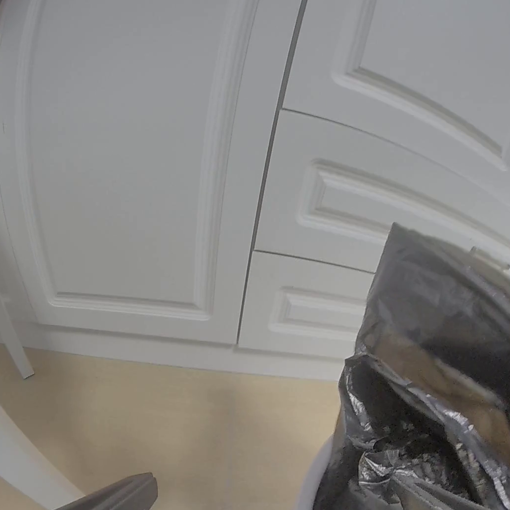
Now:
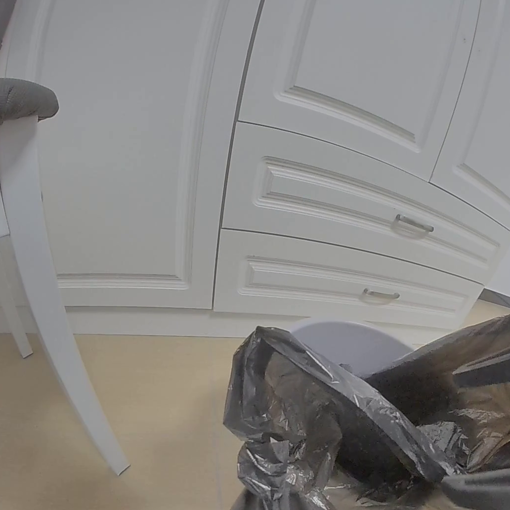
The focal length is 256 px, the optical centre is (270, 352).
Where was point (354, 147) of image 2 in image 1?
[431, 156]
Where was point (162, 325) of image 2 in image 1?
[178, 357]
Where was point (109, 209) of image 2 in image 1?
[113, 221]
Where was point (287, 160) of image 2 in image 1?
[344, 167]
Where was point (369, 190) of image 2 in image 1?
[444, 213]
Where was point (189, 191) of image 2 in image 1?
[212, 200]
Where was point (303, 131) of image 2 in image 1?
[368, 129]
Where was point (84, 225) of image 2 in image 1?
[85, 238]
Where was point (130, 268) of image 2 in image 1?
[139, 292]
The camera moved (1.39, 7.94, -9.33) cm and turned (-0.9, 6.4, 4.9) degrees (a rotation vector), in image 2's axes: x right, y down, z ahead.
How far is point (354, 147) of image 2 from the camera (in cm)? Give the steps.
Same point in image 1: (431, 156)
Lens distortion: too large to triangulate
Estimated depth: about 36.1 cm
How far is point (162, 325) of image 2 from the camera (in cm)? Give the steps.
Same point in image 1: (178, 357)
Lens distortion: too large to triangulate
Estimated depth: about 55.2 cm
